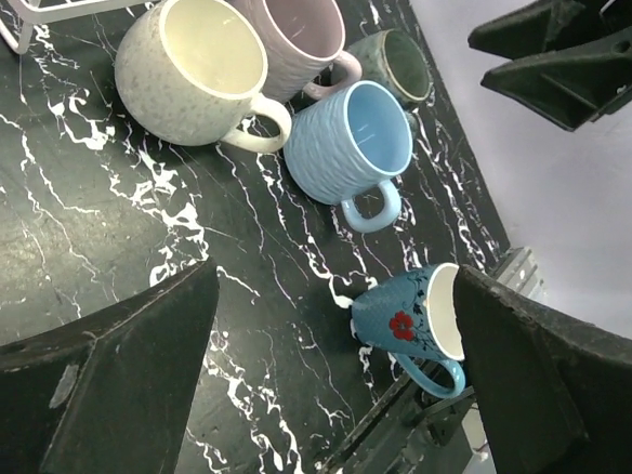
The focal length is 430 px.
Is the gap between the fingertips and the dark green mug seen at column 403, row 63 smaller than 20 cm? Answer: No.
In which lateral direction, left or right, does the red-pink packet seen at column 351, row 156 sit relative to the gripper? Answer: This photo doesn't show any red-pink packet.
